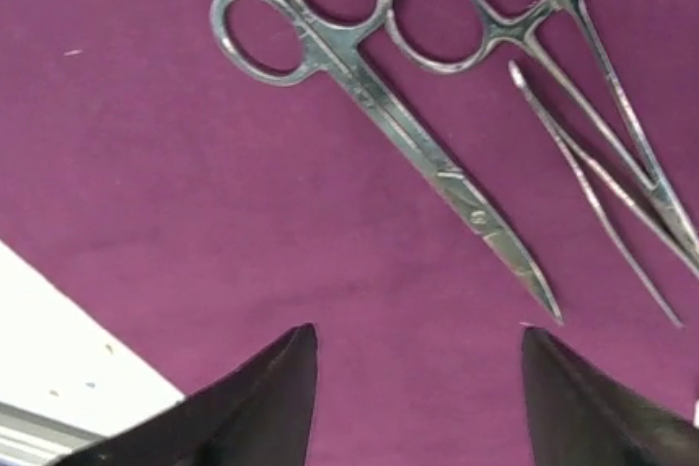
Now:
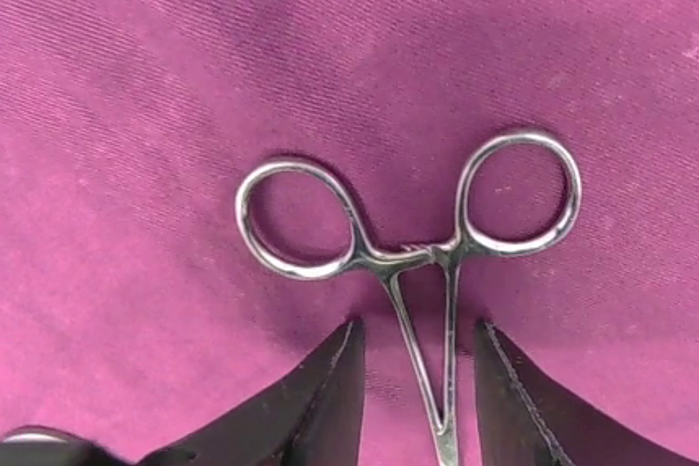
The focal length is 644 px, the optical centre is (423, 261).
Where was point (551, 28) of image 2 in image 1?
out of view
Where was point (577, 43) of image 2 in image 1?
out of view
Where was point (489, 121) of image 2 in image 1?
out of view
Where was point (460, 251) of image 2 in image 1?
moved
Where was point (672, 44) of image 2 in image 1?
out of view
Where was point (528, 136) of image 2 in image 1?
out of view
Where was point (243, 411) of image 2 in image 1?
on the gripper
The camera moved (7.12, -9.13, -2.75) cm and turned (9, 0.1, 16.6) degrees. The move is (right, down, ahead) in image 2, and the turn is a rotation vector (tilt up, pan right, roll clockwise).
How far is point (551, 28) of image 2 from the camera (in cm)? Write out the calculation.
Match in image 1: out of view, so can't triangulate
Depth by eye ≈ 10.4 cm
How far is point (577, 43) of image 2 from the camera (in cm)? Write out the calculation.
Match in image 1: out of view, so can't triangulate
Depth by eye ≈ 10.5 cm
